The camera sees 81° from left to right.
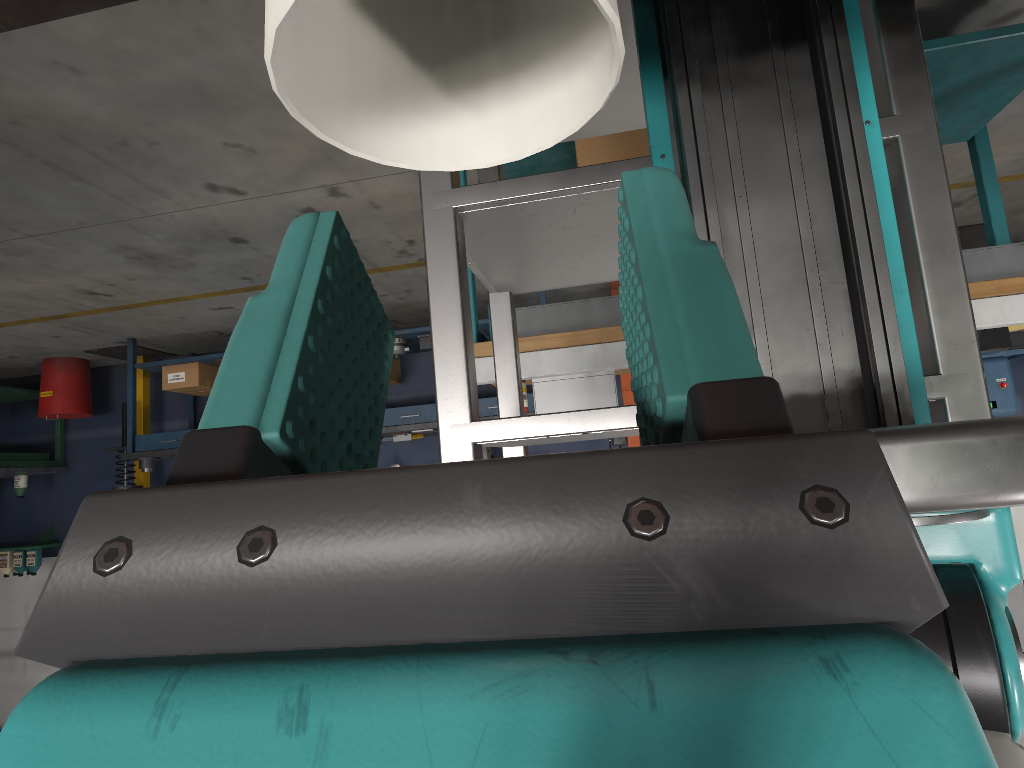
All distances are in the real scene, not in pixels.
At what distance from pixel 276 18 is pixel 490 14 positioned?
0.117 meters

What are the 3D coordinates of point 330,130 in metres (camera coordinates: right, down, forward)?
(-0.065, -0.091, 0.215)

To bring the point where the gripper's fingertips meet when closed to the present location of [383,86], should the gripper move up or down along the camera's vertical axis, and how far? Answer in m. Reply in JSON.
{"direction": "up", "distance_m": 0.092}

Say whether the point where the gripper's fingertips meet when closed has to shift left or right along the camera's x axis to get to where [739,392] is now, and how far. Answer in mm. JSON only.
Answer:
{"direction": "right", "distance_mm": 33}

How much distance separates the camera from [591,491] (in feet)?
0.215

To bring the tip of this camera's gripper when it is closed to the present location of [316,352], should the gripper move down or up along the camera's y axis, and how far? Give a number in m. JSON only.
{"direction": "down", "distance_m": 0.020}

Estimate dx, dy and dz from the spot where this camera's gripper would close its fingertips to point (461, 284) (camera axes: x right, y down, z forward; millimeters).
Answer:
(-51, -83, 526)

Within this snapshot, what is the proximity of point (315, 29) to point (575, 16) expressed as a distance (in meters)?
0.093

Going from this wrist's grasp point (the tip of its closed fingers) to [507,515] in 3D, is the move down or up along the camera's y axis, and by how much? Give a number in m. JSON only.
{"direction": "down", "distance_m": 0.040}

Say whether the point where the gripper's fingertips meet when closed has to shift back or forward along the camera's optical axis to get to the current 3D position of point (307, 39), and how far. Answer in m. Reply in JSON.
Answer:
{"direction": "forward", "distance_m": 0.079}

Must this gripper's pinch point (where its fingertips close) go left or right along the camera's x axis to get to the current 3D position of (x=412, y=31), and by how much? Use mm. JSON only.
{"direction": "left", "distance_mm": 37}

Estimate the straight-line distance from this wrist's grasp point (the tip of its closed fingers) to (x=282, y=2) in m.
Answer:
0.094

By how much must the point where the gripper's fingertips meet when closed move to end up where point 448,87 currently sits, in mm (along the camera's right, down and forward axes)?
(-22, -96, 117)

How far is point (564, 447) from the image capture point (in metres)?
4.547

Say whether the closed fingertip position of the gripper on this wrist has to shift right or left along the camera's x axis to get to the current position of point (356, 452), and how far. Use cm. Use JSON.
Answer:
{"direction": "left", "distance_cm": 2.5}

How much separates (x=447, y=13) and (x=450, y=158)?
0.063m

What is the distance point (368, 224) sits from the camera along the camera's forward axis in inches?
112.85

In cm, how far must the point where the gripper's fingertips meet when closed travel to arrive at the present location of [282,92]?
11.1

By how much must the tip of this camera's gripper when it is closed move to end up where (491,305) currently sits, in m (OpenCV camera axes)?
(-0.030, -0.107, 0.885)

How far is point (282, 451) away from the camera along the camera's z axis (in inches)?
3.51
